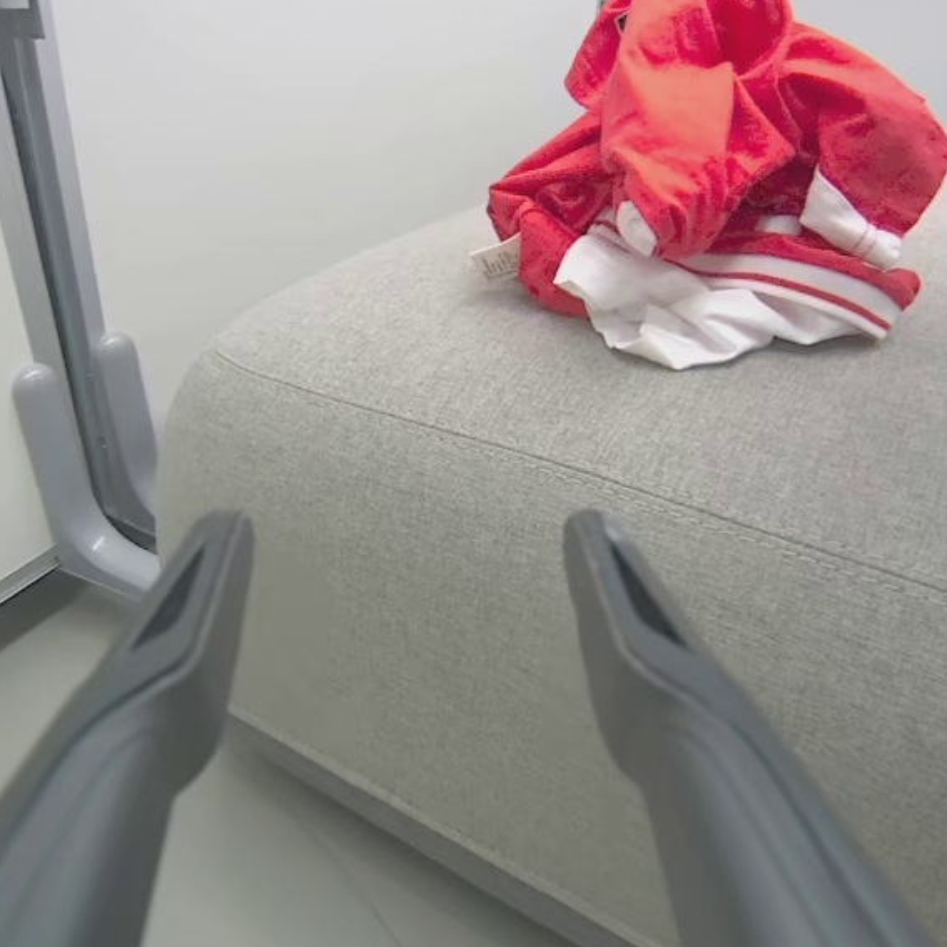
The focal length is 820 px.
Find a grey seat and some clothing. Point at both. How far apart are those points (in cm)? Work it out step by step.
Grey seat: at (869, 486), depth ≈ 29.1 cm
Clothing: at (734, 149), depth ≈ 33.6 cm
Gap across the image ≈ 14.3 cm
Depth gap = 33.6 - 29.1 = 4.5 cm
Distance = sqrt(gap across the image^2 + depth gap^2) = sqrt(14.3^2 + 4.5^2) = 15.0 cm
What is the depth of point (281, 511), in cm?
39.5
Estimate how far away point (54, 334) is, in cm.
63.8
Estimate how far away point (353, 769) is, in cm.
44.4
